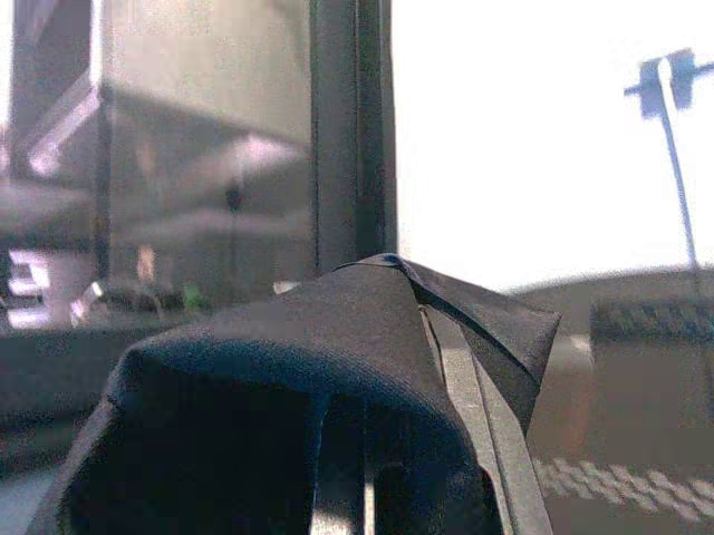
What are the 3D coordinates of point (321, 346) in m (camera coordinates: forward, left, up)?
(0.064, 0.005, -0.012)

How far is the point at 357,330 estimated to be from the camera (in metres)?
0.07

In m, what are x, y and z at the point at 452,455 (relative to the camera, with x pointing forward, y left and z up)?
(0.063, -0.013, -0.027)

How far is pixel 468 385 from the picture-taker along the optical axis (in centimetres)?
7.5

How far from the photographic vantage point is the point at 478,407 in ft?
0.23

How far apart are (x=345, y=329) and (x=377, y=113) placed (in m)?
0.67

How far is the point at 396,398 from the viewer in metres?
0.06

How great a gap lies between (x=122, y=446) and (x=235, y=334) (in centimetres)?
2.6

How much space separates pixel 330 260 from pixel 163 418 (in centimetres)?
63.0

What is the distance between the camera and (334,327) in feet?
0.23

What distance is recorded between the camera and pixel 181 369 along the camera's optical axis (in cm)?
6.6

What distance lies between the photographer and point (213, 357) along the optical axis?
6.4cm

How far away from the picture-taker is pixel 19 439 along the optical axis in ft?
1.16

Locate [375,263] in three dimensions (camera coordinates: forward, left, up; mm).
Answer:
(120, -5, 0)

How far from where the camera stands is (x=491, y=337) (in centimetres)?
10.7
